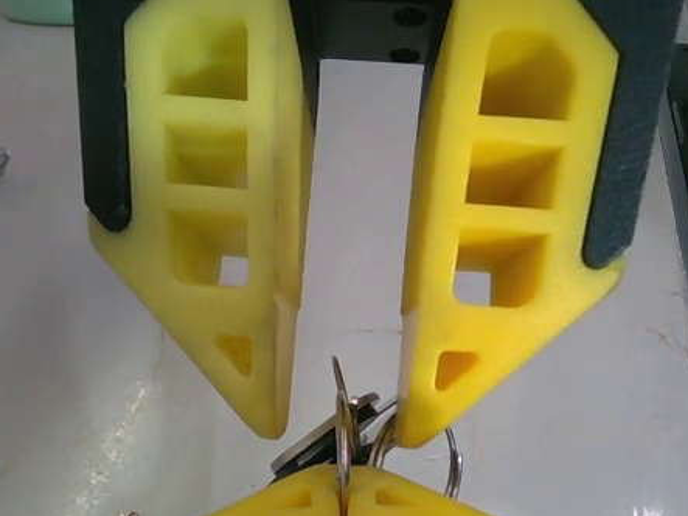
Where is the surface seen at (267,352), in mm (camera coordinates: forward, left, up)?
(82, 10, -13)

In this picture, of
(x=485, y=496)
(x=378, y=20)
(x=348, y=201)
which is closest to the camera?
(x=378, y=20)

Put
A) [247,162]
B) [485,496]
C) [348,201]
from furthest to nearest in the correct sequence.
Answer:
[348,201], [485,496], [247,162]

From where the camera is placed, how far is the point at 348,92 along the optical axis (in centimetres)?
41.2

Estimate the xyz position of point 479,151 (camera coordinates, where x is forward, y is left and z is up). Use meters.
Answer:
(0.078, -0.017, 0.013)

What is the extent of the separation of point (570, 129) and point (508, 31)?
1.4 cm

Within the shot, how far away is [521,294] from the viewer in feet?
0.28

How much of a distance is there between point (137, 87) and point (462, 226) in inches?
1.74

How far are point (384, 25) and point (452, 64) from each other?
1.97 inches

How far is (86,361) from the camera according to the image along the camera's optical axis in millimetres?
257

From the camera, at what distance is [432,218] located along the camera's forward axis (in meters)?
0.08

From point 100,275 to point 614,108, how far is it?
10.53 inches

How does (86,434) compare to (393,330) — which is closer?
(86,434)

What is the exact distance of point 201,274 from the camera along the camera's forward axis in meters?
0.09

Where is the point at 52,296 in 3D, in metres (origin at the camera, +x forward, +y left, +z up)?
(0.284, 0.137, -0.018)

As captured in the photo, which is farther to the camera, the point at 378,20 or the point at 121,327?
the point at 121,327

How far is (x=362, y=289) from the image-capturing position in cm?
28.3

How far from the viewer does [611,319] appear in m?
0.27

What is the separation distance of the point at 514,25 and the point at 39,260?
288 millimetres

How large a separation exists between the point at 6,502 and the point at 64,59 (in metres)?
0.35

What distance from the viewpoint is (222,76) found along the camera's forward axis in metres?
0.09

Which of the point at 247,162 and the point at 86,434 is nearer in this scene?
the point at 247,162

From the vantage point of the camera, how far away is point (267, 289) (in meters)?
0.08
